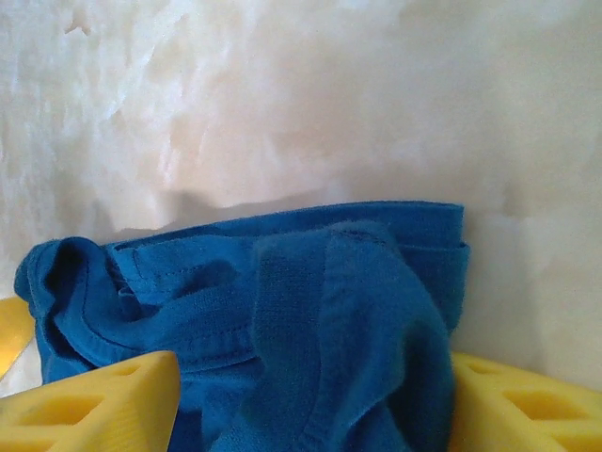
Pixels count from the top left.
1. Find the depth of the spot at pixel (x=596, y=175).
7.2 cm
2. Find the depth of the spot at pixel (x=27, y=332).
23.5 cm
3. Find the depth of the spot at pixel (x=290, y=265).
8.0 cm
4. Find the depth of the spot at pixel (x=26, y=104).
24.0 cm
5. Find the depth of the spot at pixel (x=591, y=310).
7.4 cm
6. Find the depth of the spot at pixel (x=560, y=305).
7.7 cm
